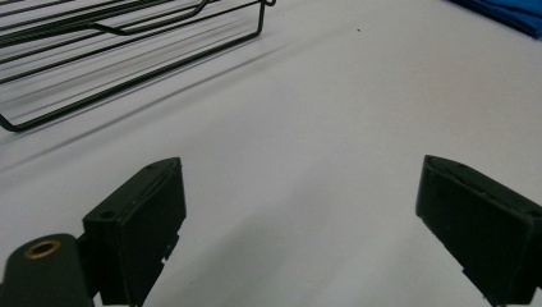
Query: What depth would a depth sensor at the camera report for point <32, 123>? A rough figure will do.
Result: 17 centimeters
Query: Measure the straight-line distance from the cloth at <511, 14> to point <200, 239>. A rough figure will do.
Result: 40 centimeters
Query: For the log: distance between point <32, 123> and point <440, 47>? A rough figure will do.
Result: 34 centimeters
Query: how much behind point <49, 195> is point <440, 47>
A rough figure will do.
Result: 13 centimeters
